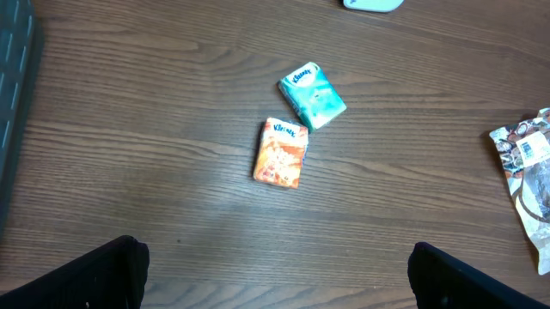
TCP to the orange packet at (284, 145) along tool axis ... 0.220 metres.
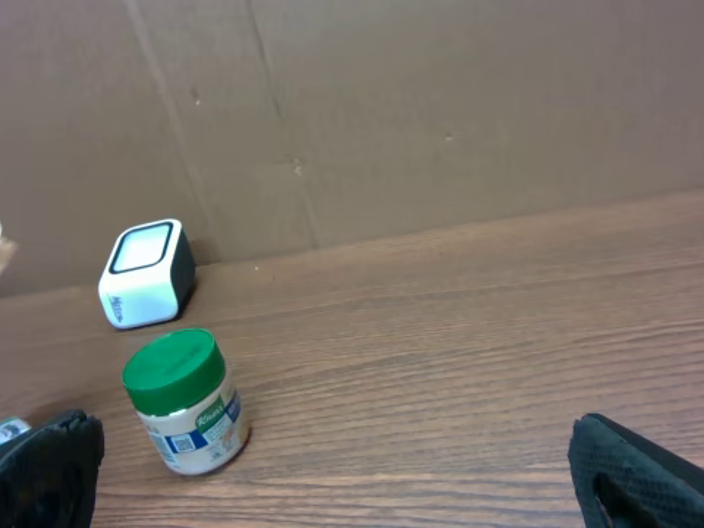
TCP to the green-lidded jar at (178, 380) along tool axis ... 0.171 metres.
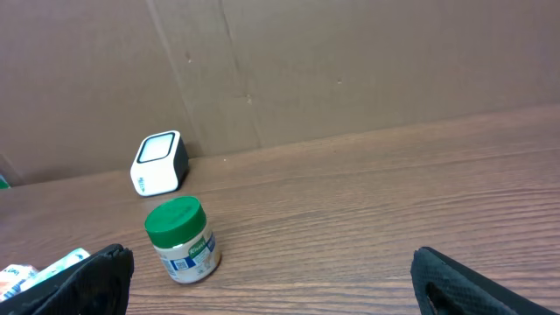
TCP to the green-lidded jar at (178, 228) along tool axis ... 0.171 metres.
